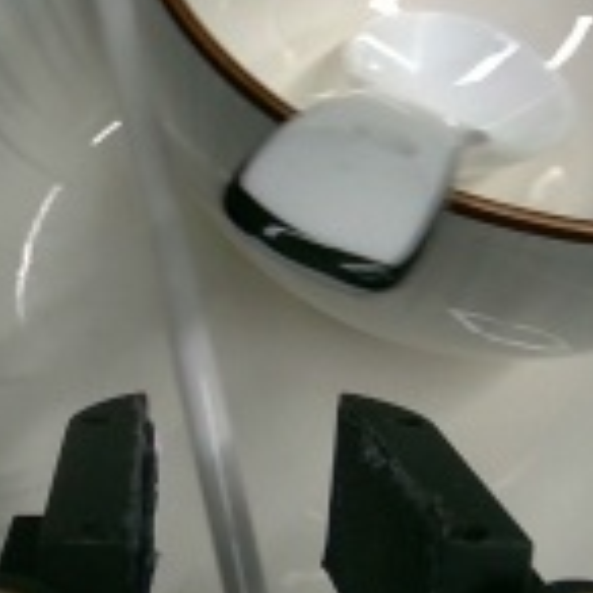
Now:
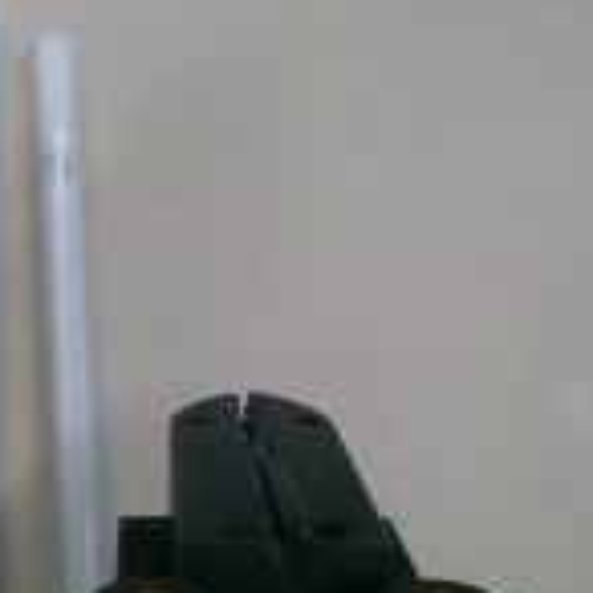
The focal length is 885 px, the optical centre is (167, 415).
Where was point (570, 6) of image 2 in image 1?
out of view
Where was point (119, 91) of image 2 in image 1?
out of view
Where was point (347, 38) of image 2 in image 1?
out of view
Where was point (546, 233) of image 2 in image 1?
out of view
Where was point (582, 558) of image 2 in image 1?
out of view
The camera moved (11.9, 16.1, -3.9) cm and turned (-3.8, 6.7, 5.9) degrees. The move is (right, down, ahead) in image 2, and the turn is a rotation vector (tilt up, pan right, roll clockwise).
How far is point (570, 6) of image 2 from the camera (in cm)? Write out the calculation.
Same point in image 1: out of view, so can't triangulate
Estimated depth ≈ 19.8 cm
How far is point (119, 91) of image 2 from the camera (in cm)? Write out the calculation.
Same point in image 1: out of view, so can't triangulate
Estimated depth ≈ 17.5 cm
